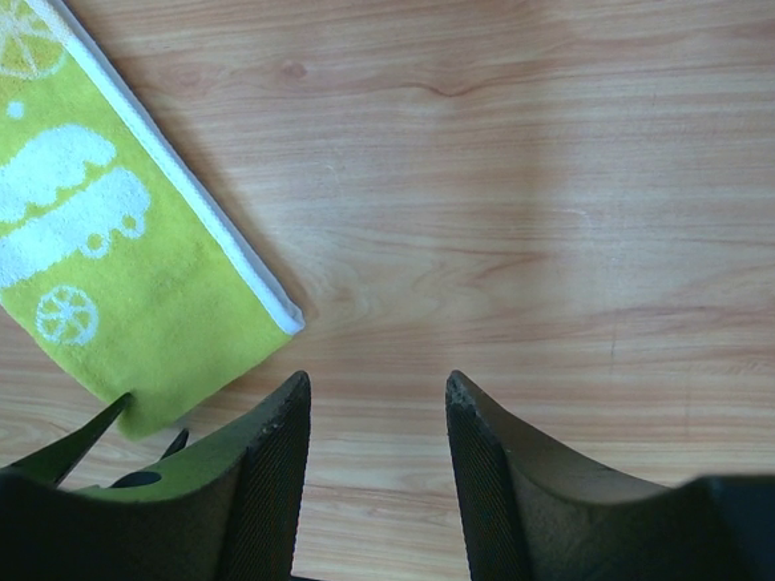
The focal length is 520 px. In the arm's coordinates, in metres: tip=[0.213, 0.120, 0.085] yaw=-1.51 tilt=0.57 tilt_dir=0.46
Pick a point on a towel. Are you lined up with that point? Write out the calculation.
Towel: at (97, 239)
Where the gripper would land: (422, 307)
Error right in the image ≈ -0.144 m
Error up in the image ≈ 0.026 m
Image right, in the arm's axes = (cos(yaw), sin(yaw)) = (cos(-1.51), sin(-1.51)) = (0.061, -0.998)
Image up, in the arm's axes = (-sin(yaw), cos(yaw)) = (0.998, 0.061)
Move = error right × image right + error up × image up = -0.144 × (0.061, -0.998) + 0.026 × (0.998, 0.061) = (0.017, 0.145) m
Target = tip + move = (0.213, 0.120) + (0.017, 0.145) = (0.230, 0.265) m
Distance to move = √(0.017² + 0.145²) = 0.146 m
Lined up (within 0.02 m)? 0.146 ≥ 0.02, so no
